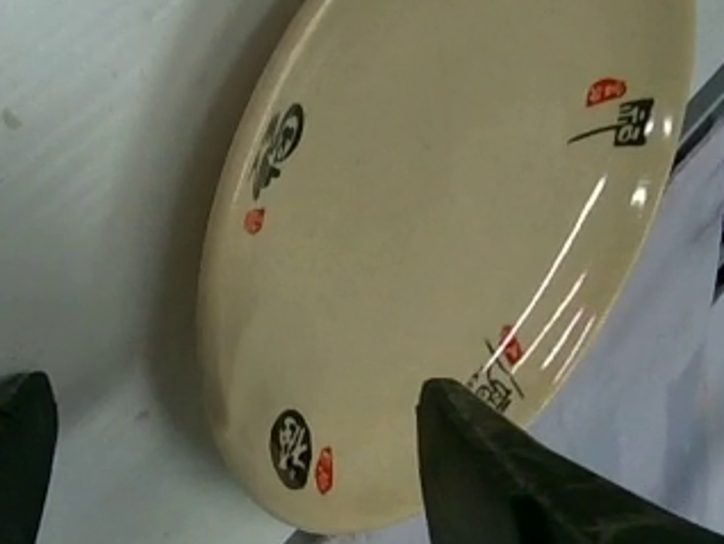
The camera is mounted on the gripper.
Between the surface at (481, 231) and the surface at (347, 228), the one that comes first in depth is the surface at (347, 228).
The photo places the surface at (310, 301) at a depth of 18.7 cm.
From the lens, the surface at (586, 237) is about 24.5 cm away.
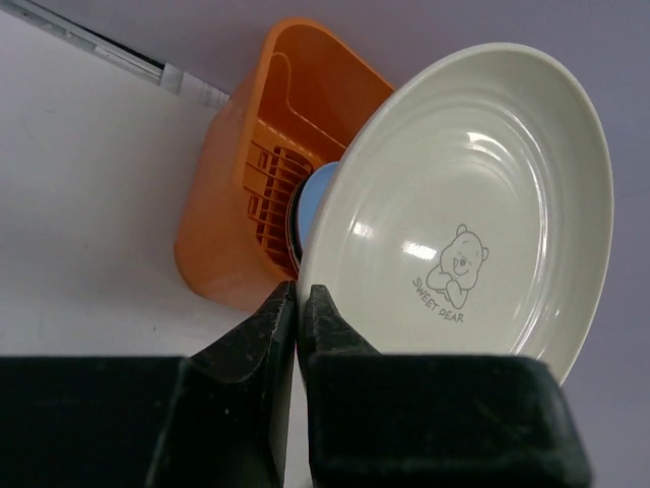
Between the surface at (226, 373) and the surface at (240, 111), the one that comes first in depth is the surface at (226, 373).
The photo places the surface at (439, 127) at a depth of 16.9 cm.
From the lens, the surface at (196, 168) is about 41.0 cm away.
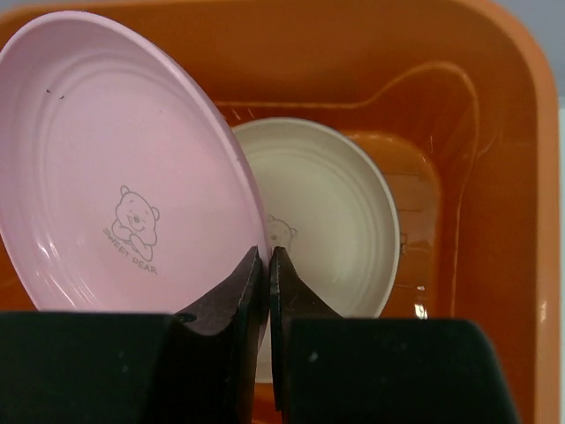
Between the surface at (537, 116) and the surface at (171, 34), the one that comes first in depth is the surface at (537, 116).
The photo places the surface at (202, 169) at a depth of 15.8 cm.
From the lens, the surface at (369, 294) is about 22.3 cm away.
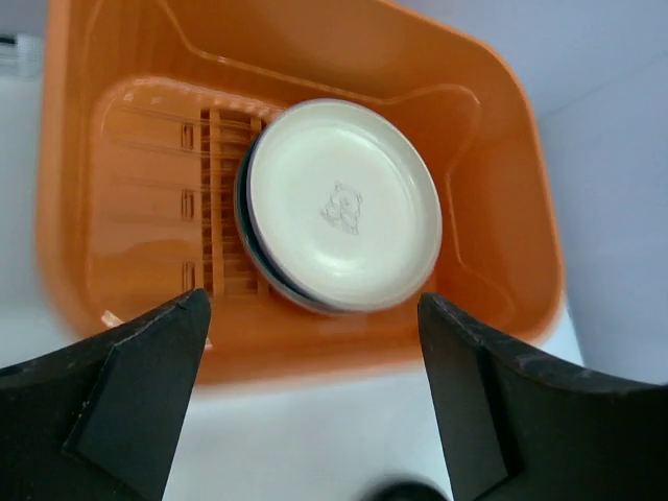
Between the surface at (115, 391) and the surface at (235, 121), the one that comes first in depth is the surface at (115, 391).
The photo places the surface at (159, 401) at a depth of 10.8 cm.
From the lens, the surface at (281, 189) is about 35.7 cm away.
